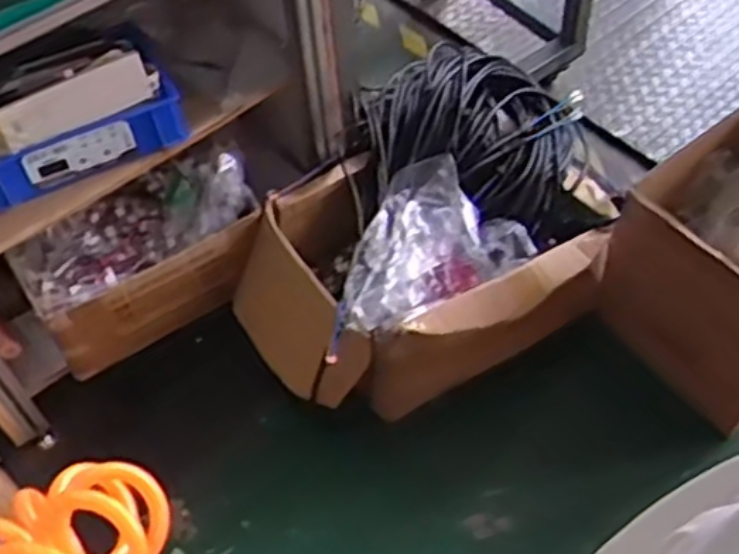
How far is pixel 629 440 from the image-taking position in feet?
4.842

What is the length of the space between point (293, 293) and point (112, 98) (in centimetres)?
39.7

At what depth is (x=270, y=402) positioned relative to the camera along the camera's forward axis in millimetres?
1587

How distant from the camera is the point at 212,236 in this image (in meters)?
1.442

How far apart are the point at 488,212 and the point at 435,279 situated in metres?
0.312

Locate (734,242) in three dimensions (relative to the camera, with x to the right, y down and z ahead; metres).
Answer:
(0.573, -0.054, 1.399)

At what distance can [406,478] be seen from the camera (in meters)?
1.517

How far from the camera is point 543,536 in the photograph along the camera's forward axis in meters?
1.468

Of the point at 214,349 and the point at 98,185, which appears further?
the point at 214,349

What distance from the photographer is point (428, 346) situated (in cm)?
145.9

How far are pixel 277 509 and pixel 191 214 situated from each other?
50.6cm

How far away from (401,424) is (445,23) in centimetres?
124.5

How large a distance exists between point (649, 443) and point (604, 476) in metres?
0.097

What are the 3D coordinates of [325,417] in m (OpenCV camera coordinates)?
(-0.076, 0.245, 1.570)

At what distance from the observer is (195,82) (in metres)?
1.379

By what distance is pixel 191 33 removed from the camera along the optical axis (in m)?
1.433

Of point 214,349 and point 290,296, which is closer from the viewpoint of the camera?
point 290,296

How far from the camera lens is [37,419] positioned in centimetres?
148.7

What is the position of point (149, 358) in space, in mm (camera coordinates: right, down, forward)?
(-382, 141, 1571)

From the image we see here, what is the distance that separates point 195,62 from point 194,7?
86mm
